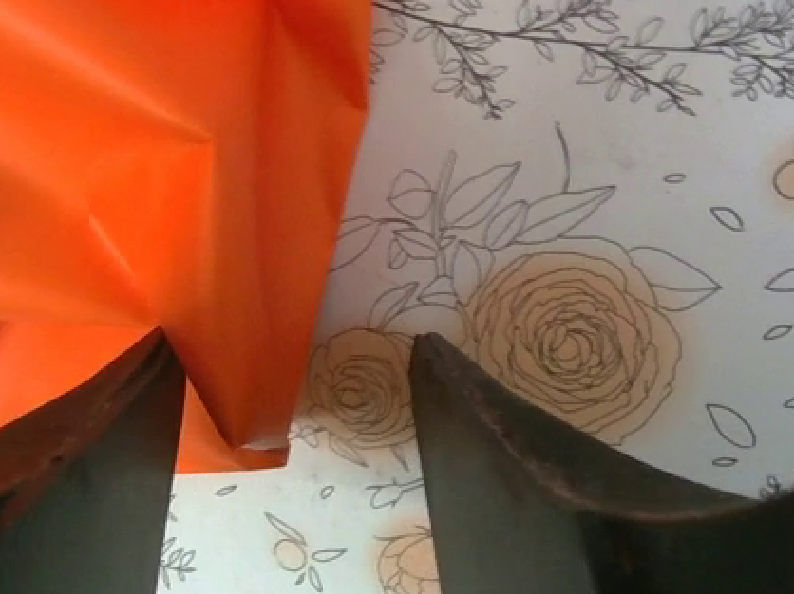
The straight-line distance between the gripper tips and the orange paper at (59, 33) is 7.3 cm.
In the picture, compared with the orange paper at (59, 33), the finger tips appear lower.
